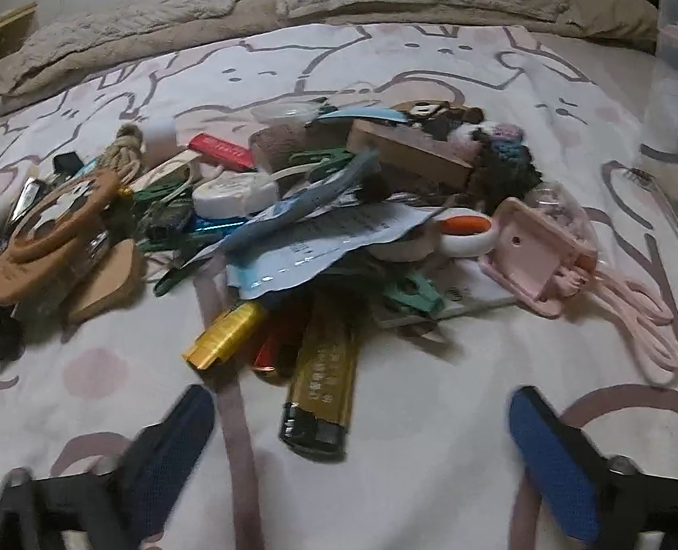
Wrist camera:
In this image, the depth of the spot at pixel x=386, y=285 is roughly 5.8 in.
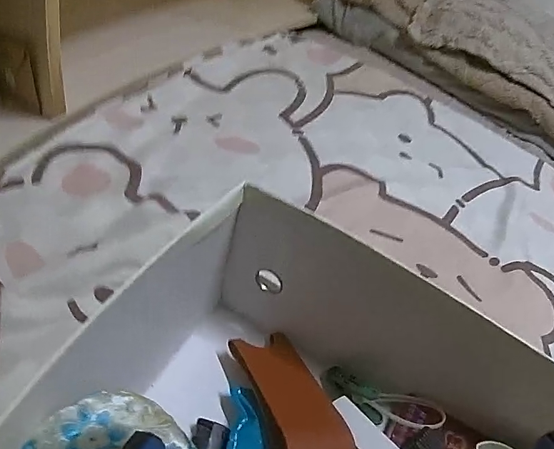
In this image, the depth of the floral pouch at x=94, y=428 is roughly 6.1 in.
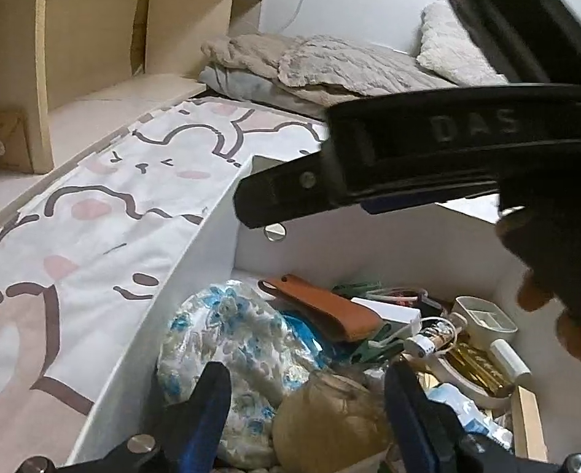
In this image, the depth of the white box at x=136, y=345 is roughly 4.9 in.
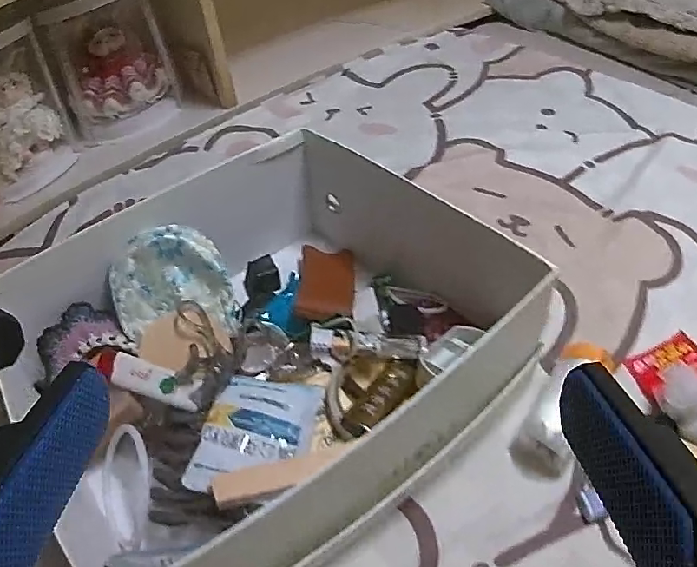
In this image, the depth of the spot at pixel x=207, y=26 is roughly 24.0 in.
